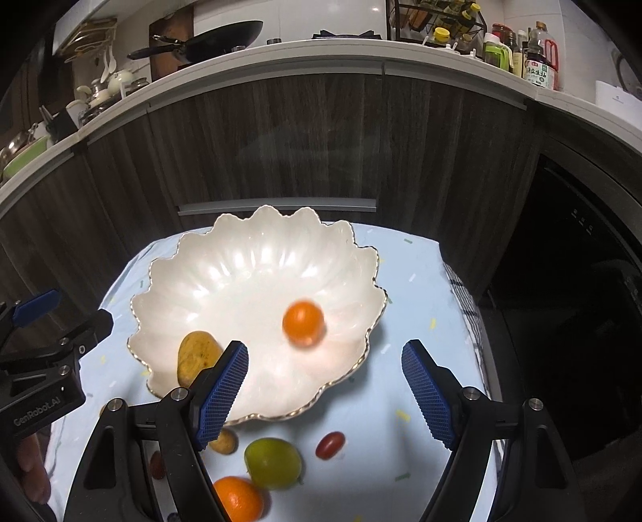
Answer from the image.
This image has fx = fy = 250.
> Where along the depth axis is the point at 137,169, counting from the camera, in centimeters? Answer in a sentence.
Measured from the camera, the point at 137,169 is 54 centimeters away.
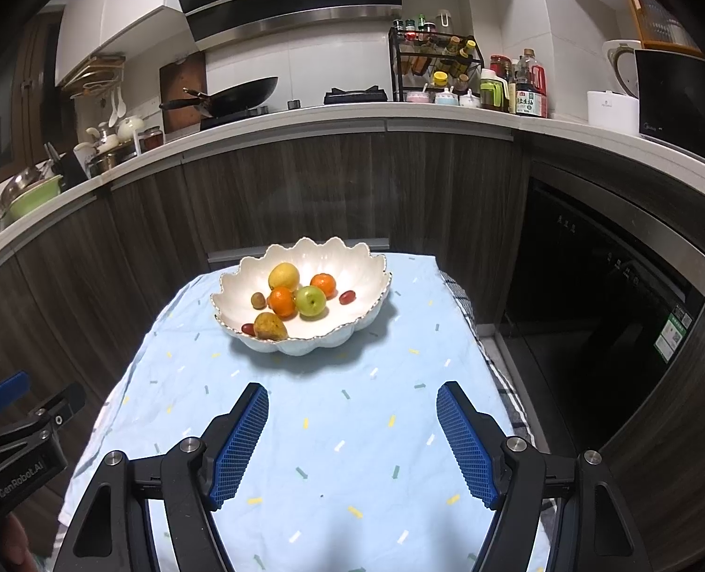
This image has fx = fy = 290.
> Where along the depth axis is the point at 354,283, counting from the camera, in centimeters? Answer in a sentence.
Measured from the camera, the point at 354,283 is 51 centimeters away.
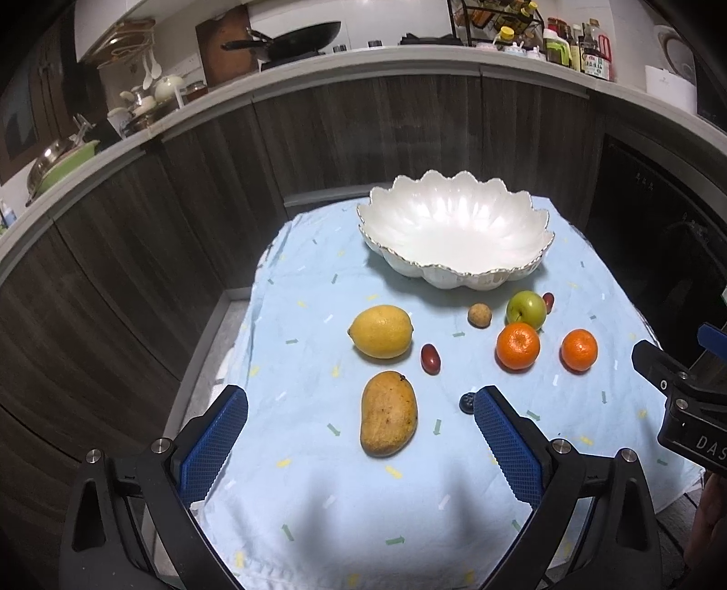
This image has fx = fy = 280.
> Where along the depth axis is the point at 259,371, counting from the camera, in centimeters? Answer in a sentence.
Measured from the camera, the point at 259,371 is 29 centimeters away.
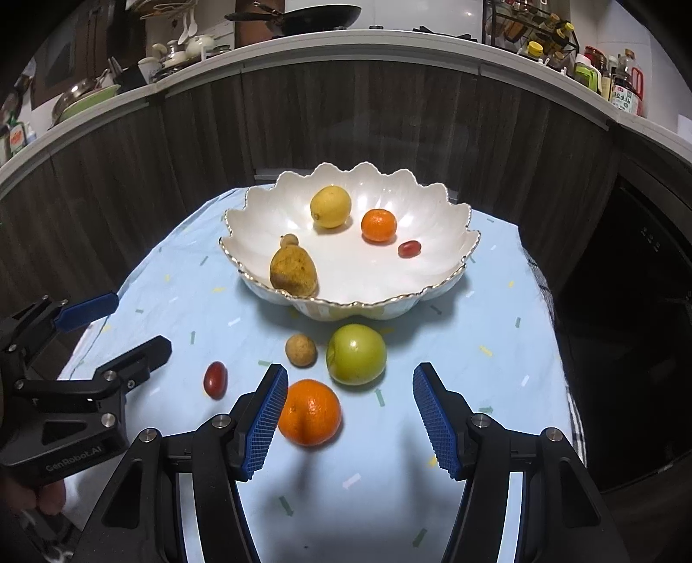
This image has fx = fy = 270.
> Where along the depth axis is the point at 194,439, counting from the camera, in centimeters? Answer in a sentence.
Measured from the camera, the point at 194,439 is 6 centimeters away.
